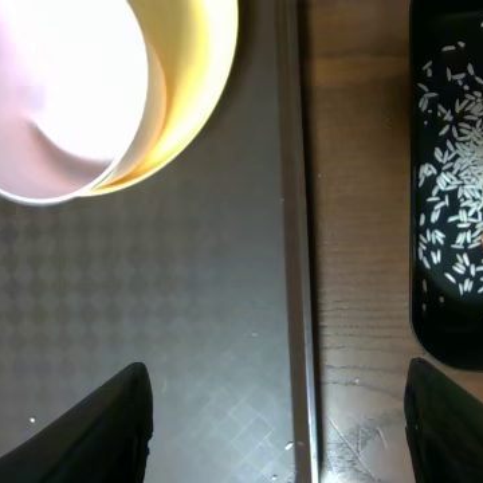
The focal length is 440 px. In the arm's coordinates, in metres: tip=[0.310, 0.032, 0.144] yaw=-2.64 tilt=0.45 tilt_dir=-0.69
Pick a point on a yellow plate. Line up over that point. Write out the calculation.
Yellow plate: pixel (188, 26)
Spot straight below the gripper: (319, 299)
Error right in the picture ≈ -0.074 m
Error up in the picture ≈ 0.152 m
Picture right, in the arm's axes = (cos(yaw), sin(yaw)) = (cos(-2.64), sin(-2.64)) = (-0.877, -0.481)
Picture up, in the arm's axes = (-sin(yaw), cos(yaw)) = (0.481, -0.877)
Move = error right × picture right + error up × picture up = -0.074 × (-0.877, -0.481) + 0.152 × (0.481, -0.877) = (0.138, -0.098) m
Target = tip + move = (0.310, 0.032) + (0.138, -0.098) = (0.448, -0.066) m
Length of the move = √(0.138² + (-0.098)²) = 0.169 m
Lined up before moving (within 0.02 m)? 0.169 ≥ 0.02, so no
